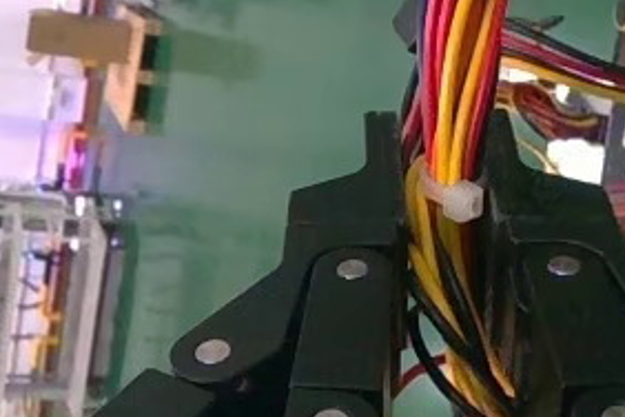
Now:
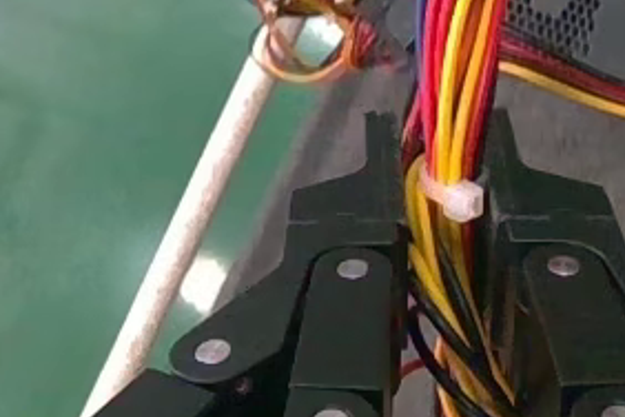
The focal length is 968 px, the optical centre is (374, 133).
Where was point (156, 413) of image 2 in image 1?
on the gripper
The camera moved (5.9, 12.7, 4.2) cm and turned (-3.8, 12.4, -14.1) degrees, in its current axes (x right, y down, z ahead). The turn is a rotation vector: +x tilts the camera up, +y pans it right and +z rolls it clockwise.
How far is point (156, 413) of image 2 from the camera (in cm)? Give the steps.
Same point in image 1: it moves with the camera, so can't triangulate
Depth by eye ≈ 10.0 cm
